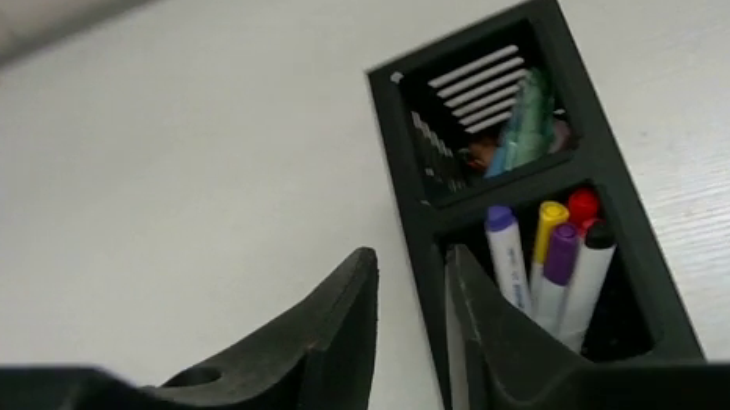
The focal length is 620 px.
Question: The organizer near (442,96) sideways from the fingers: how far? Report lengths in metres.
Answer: 0.011 metres right

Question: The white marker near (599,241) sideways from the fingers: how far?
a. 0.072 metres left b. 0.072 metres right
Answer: b.

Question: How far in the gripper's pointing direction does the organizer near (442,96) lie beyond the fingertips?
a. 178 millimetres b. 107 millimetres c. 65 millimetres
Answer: a.

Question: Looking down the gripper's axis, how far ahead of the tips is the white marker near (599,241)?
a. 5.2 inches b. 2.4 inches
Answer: b.

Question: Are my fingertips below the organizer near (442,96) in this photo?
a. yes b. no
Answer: a.

